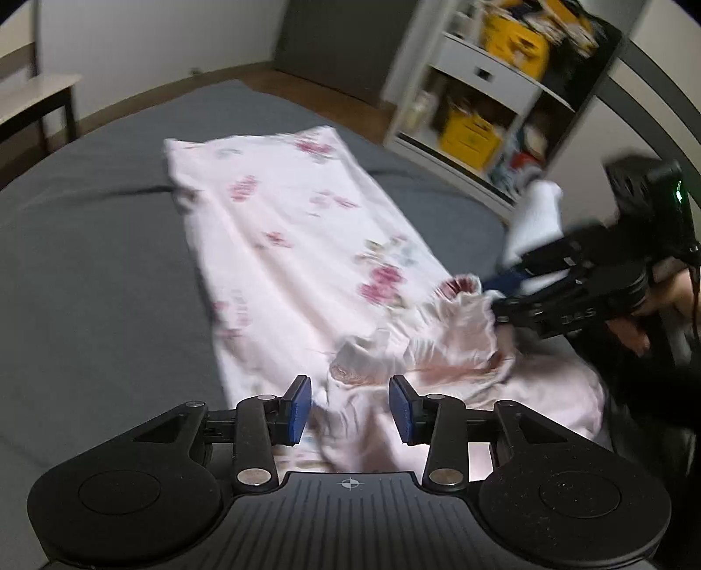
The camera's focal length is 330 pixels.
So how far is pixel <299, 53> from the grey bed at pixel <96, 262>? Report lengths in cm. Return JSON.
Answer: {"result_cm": 232.8}
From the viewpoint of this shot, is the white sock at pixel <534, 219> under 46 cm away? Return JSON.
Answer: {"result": true}
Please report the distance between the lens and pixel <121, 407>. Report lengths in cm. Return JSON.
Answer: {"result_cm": 18.6}
